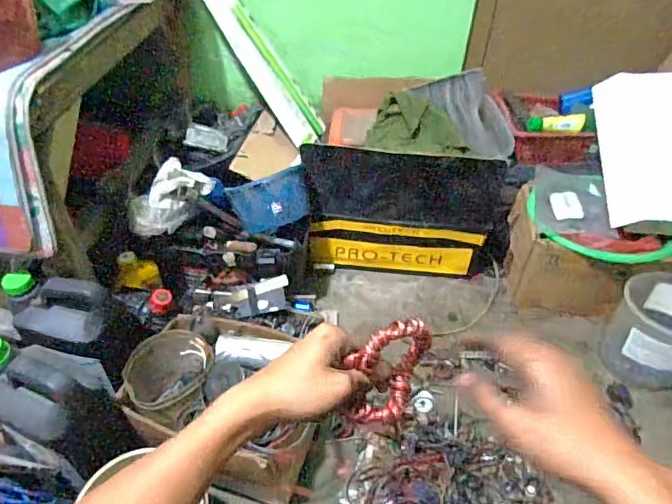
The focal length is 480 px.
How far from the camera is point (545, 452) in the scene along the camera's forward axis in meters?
0.34

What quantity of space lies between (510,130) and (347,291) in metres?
0.51

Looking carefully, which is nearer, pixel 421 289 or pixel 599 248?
pixel 599 248

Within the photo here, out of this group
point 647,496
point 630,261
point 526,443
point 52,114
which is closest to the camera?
point 647,496

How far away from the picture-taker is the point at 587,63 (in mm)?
1268

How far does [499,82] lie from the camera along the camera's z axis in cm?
132.2

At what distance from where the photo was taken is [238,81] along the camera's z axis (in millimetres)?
1295

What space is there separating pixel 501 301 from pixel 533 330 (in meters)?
0.09

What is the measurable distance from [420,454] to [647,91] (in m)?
0.85

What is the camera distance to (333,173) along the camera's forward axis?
1060 millimetres

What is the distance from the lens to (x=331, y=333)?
15.05 inches

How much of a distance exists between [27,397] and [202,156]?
75.5 centimetres

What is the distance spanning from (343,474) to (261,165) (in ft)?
2.26

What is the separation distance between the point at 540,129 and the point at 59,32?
966 mm

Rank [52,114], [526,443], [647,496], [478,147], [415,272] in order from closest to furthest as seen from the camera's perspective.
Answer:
[647,496], [526,443], [52,114], [478,147], [415,272]

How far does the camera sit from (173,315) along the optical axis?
84.2cm

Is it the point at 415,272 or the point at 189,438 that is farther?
the point at 415,272

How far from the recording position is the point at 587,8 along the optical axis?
3.963ft

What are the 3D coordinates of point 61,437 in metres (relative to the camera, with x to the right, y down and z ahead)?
(-0.371, 0.251, 0.600)

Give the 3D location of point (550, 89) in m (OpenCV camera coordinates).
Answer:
(0.536, -0.410, 1.310)

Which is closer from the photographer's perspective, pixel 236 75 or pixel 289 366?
pixel 289 366

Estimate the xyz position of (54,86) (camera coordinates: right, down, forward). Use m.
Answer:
(-0.409, -0.239, 0.664)

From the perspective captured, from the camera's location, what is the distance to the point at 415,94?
1.06 metres
